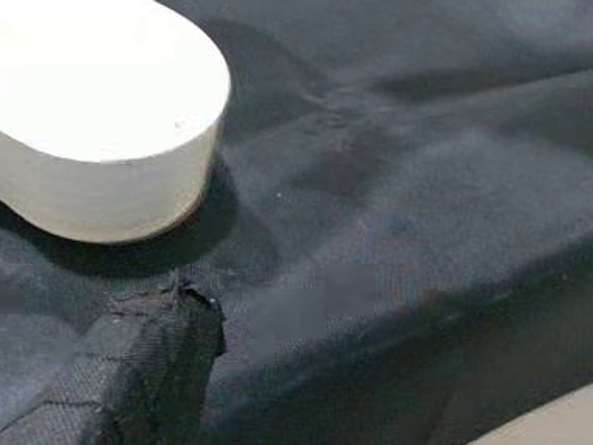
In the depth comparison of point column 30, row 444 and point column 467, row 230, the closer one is point column 30, row 444.
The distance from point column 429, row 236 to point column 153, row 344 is sixteen centimetres.
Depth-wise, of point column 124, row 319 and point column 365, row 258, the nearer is point column 124, row 319.
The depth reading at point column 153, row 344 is eight centimetres.
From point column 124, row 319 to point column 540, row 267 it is nineteen centimetres.
